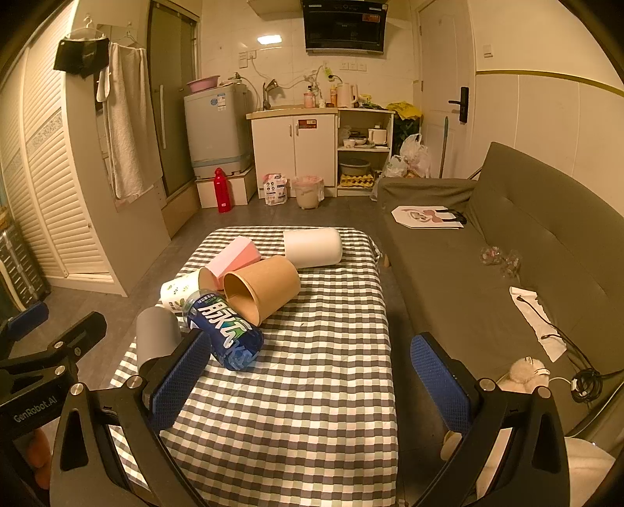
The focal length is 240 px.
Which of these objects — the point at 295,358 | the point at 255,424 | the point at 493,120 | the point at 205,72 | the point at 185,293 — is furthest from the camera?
the point at 205,72

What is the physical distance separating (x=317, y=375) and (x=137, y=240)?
1.453m

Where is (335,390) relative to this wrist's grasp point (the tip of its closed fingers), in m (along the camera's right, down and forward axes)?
(0.027, 0.116, 0.128)

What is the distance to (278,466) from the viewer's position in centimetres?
18.0

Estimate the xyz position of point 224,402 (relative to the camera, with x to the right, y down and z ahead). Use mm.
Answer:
(-107, 171, 242)

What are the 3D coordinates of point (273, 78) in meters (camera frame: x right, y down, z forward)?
(-0.371, -1.761, 1.793)

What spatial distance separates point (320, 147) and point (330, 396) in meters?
1.956

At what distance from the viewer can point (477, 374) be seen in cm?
43.3

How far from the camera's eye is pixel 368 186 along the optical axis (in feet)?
6.775

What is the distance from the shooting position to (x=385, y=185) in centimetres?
112.3

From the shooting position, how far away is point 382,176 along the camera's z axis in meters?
2.031

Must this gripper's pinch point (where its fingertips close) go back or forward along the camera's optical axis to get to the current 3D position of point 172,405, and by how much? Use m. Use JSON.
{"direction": "back", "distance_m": 0.063}

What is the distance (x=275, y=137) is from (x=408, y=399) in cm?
198.6

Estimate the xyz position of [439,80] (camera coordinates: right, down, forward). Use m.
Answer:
(1.008, -1.437, 1.291)

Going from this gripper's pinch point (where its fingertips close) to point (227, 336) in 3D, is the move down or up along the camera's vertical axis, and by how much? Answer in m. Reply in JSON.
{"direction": "down", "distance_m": 0.047}

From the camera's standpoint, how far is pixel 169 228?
5.236ft

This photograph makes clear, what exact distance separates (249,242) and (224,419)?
11.80 inches

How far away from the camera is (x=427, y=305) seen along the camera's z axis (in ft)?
2.114

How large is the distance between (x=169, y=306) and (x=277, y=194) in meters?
1.767

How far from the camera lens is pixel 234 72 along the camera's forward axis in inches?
68.10

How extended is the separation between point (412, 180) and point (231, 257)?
1054 millimetres

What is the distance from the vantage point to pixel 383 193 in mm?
1150

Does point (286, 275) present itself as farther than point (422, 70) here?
No

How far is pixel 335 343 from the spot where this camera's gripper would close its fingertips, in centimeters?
20.2

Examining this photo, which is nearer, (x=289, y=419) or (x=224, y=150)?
(x=289, y=419)

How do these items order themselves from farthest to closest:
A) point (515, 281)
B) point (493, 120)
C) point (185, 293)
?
point (493, 120), point (515, 281), point (185, 293)

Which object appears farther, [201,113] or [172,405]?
[201,113]
